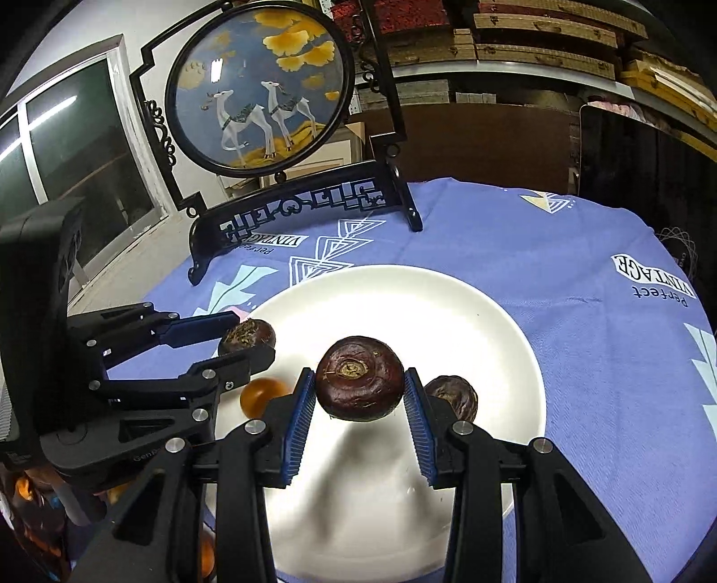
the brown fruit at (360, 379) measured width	3.8 centimeters
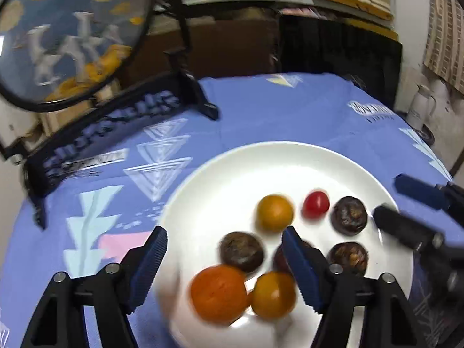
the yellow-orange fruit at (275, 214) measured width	3.5 centimeters
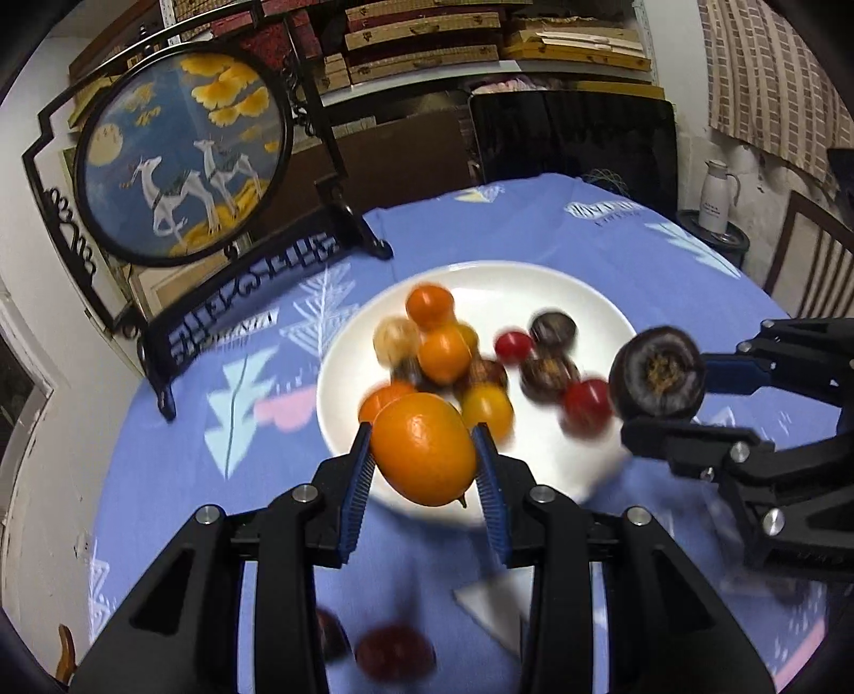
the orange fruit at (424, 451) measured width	3.1 centimeters
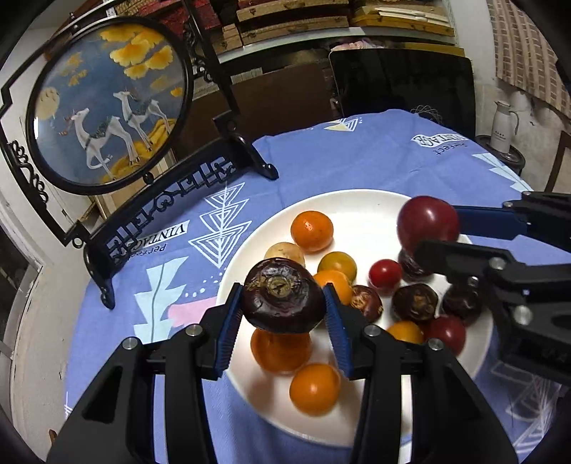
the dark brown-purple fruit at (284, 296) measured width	4.3 centimeters
